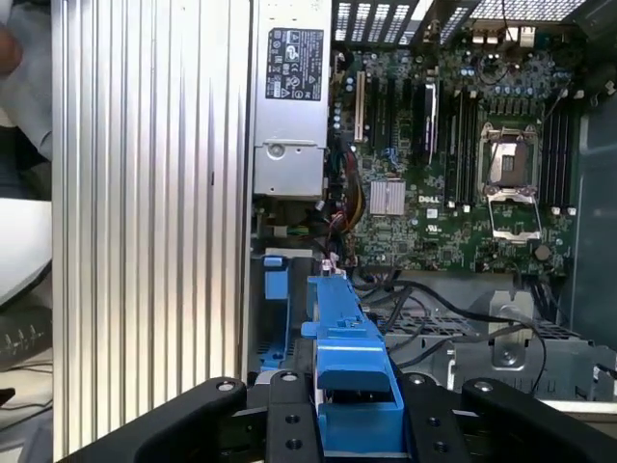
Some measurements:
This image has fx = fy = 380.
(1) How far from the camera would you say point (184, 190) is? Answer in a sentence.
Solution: Point (184, 190) is at a depth of 52.7 cm.
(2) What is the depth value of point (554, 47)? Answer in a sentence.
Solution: Measured from the camera, point (554, 47) is 48.5 cm away.
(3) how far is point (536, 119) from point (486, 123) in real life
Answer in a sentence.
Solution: Between point (486, 123) and point (536, 119), the distance is 6.7 cm.
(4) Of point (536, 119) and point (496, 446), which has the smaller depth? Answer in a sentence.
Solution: For point (536, 119) versus point (496, 446), closer to the camera is point (496, 446).
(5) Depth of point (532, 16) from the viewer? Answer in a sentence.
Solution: Point (532, 16) lies at roughly 44.1 cm from the camera.
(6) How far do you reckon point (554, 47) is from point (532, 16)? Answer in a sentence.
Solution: Point (532, 16) lies at a distance from point (554, 47) of about 7.2 cm.
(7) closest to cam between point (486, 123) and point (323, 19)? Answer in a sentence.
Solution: Between point (323, 19) and point (486, 123), the nearer to the camera turns out to be point (323, 19).
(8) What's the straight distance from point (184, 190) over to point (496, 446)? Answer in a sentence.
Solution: The 3D distance between point (184, 190) and point (496, 446) comes to 49.4 cm.
